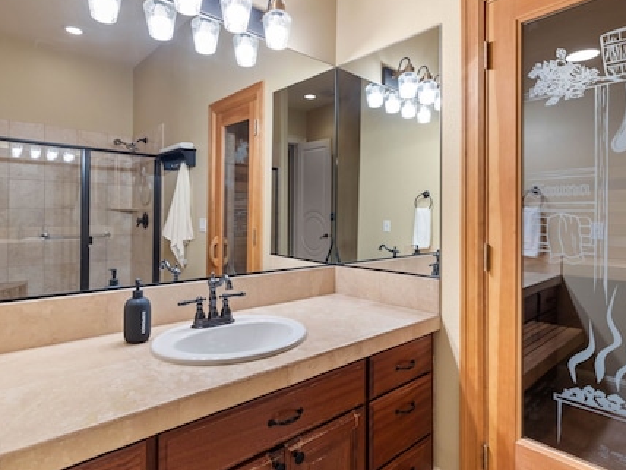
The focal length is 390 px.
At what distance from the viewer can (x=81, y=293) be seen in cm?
134

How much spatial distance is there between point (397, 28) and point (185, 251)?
4.69 ft

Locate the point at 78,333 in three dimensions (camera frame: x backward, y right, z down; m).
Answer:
(-1.32, -0.79, 0.33)

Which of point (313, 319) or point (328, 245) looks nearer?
point (313, 319)

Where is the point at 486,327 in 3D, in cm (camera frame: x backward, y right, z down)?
(-157, 69, 36)

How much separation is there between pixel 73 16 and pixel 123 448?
1379 millimetres

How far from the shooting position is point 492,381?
156cm

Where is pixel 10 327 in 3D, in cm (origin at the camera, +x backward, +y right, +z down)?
(-121, -94, 28)

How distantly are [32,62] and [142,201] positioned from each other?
1.86 ft

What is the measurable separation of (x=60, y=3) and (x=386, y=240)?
165 cm

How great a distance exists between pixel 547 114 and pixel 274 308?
4.48 ft

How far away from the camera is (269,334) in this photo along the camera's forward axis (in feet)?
5.09

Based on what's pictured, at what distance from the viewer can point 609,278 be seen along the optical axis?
1318 mm

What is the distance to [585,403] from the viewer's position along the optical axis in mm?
1375

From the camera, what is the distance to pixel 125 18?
1434 mm

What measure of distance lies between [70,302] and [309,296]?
1082mm

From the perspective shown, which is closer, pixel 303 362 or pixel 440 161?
pixel 303 362

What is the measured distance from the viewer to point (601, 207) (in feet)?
4.34

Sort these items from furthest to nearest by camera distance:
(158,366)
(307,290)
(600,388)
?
(307,290) > (600,388) > (158,366)

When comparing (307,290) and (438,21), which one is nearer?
(438,21)

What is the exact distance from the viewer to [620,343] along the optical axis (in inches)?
51.2

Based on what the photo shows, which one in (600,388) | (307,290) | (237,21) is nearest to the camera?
(600,388)

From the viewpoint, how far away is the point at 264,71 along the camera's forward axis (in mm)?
1890
